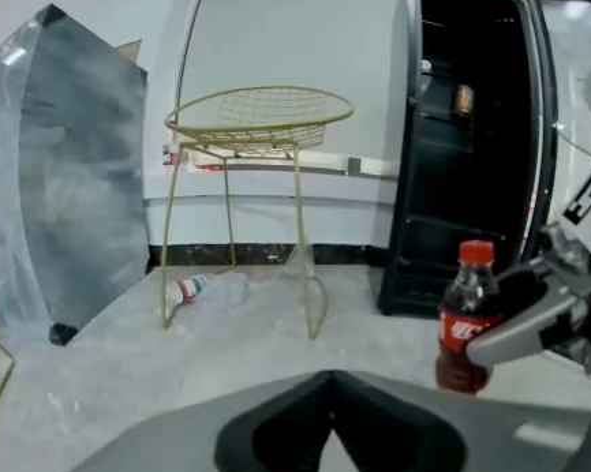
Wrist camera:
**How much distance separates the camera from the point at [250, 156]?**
70.2 cm.

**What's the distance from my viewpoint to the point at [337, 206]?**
86.9 cm.

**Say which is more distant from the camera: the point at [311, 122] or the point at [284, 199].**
The point at [284, 199].

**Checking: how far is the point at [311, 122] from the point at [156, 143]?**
74.2 cm.

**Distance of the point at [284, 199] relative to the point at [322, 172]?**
31.8 cm.

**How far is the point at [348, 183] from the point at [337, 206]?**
10.8 cm.

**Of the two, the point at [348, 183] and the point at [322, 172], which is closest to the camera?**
The point at [348, 183].

